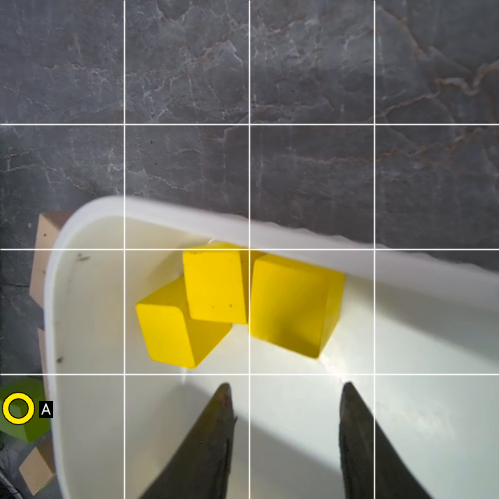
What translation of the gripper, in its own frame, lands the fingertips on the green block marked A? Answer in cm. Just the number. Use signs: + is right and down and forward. -21.1, 12.1, 7.9
